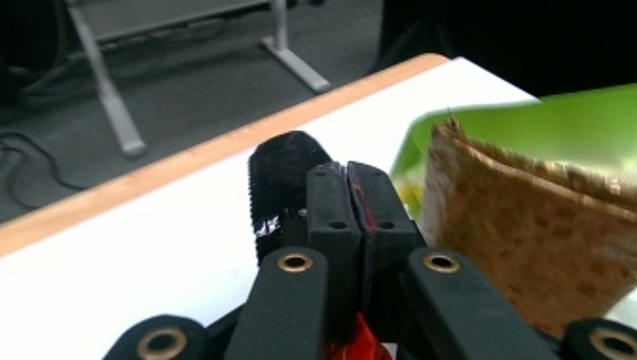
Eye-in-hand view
Where along the depth axis is point (x=340, y=16), counting from the camera? A rough figure will do. About 213 cm.
Give me the depth of point (x=440, y=163). A rough figure will do. About 19 cm.
From this vantage point, how far off is the green pouch at (x=567, y=127)? A rough figure will do. About 19 cm.
From this vantage point, how far off is point (x=628, y=270)? A rough figure will do. About 14 cm.
Pick the farther one: point (x=309, y=105) or point (x=63, y=304). Point (x=309, y=105).
Which is nearer in depth, point (x=40, y=67) or point (x=539, y=124)? Point (x=539, y=124).
